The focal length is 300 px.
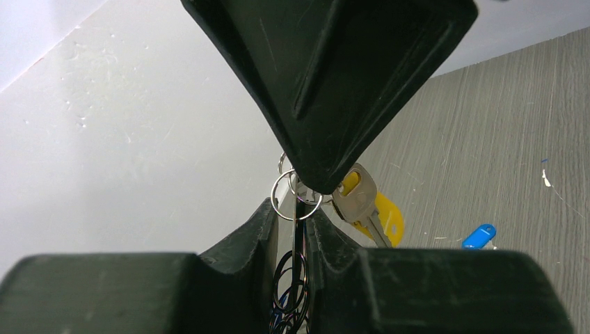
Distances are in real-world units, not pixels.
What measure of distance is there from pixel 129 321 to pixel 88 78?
2.314ft

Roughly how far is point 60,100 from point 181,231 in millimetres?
344

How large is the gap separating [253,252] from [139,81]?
68.0 centimetres

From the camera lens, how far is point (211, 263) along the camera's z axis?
7.0 cm

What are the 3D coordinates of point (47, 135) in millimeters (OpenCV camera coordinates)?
(-452, -62, 544)

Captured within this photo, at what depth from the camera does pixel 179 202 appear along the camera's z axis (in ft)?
2.202

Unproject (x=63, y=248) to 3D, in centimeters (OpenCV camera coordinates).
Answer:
(-42.4, 14.6, 54.5)

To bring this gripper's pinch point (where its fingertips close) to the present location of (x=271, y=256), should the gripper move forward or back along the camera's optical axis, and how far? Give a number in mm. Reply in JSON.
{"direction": "back", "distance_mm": 52}

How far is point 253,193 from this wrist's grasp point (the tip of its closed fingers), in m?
0.644

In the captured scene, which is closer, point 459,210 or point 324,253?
point 324,253

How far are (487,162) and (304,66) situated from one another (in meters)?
0.465

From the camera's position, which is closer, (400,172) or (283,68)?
(283,68)

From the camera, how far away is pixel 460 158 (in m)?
0.485

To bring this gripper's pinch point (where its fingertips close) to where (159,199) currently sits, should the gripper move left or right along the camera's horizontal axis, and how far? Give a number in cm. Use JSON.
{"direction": "left", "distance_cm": 28.9}

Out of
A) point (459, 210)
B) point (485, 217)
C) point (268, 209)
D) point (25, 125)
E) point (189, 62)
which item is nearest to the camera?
point (268, 209)

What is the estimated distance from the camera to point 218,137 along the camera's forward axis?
736 mm

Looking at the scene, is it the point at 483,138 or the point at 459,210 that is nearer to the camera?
the point at 459,210

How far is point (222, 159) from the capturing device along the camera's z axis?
29.07 inches

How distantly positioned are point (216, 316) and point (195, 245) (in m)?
0.690

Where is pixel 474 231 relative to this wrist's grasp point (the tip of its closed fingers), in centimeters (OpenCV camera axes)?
(24.1, 6.5, 24.6)

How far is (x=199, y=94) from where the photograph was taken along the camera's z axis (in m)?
0.716

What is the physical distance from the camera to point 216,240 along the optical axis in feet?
2.342

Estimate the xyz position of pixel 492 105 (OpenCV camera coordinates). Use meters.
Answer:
(0.334, -0.107, 0.502)

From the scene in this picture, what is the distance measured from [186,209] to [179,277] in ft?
2.270

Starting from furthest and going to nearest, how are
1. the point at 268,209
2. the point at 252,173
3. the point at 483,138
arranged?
the point at 252,173 > the point at 483,138 > the point at 268,209

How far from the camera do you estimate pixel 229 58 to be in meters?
0.078

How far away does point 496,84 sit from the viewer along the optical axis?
52.2 cm
